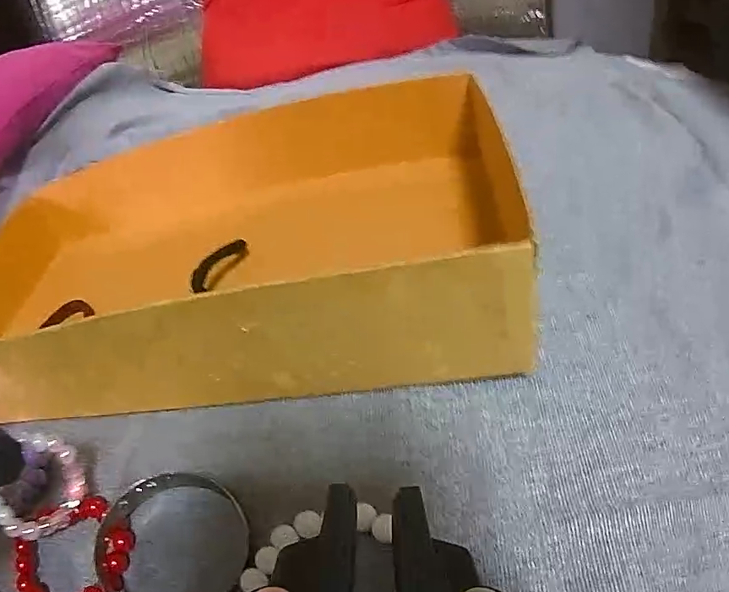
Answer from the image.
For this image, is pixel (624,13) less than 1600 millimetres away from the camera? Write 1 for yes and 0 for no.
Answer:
1
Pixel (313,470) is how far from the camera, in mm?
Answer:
183 millimetres
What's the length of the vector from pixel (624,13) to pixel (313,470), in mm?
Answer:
1039 millimetres
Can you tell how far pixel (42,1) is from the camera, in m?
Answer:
0.807 metres
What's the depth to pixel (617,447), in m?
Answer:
0.163 metres
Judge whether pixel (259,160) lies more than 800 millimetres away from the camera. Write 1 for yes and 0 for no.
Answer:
0
